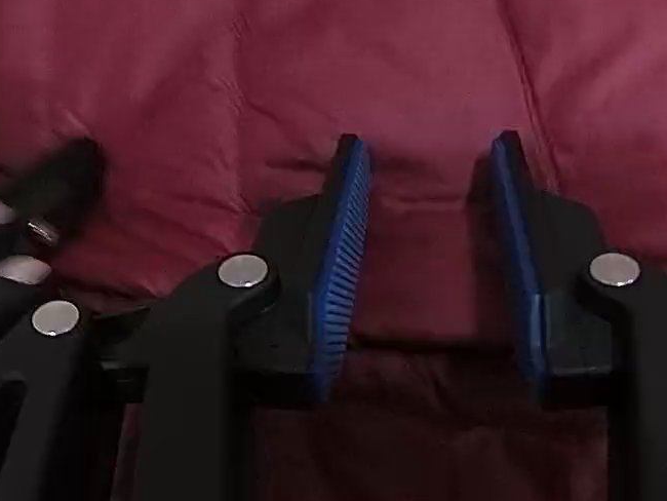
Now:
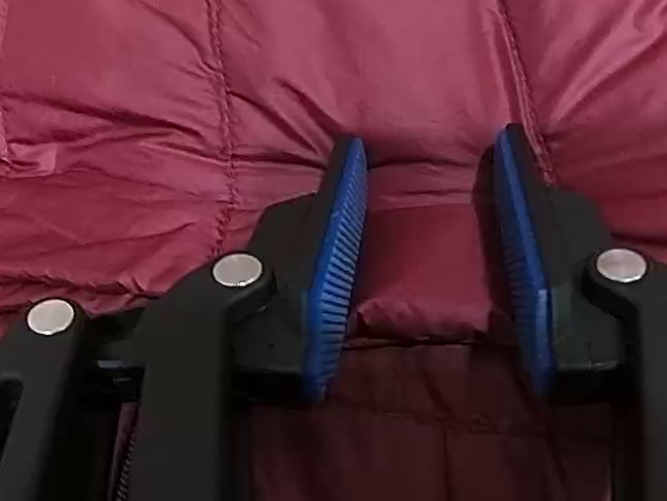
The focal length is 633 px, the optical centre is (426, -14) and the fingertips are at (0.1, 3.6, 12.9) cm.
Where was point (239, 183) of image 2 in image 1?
[250, 191]
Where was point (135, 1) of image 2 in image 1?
[162, 30]
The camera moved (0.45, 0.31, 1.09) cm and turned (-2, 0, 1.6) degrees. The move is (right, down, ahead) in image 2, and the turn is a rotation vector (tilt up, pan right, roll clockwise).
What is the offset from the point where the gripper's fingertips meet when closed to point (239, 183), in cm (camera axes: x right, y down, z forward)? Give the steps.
In image 1: (250, 191)
Lens distortion: too large to triangulate
Estimated depth ≈ 11.8 cm
Right of the camera ≈ -3.7 cm
Down from the camera ≈ 3.9 cm
From the fingertips = (right, down, depth) − fingertips = (-3.7, 3.9, 11.8) − (0.1, 3.6, 12.9) = (-3.8, 0.3, -1.1) cm
Would closing now pinch that exact spot? maybe
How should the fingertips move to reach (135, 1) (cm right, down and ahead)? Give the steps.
In image 1: (162, 30)
Lens distortion: too large to triangulate
Estimated depth ≈ 13.9 cm
Right of the camera ≈ -6.9 cm
Down from the camera ≈ 0.4 cm
From the fingertips = (right, down, depth) − fingertips = (-6.9, 0.4, 13.9) − (0.1, 3.6, 12.9) = (-7.0, -3.2, 1.0) cm
Would closing now pinch that exact spot? no
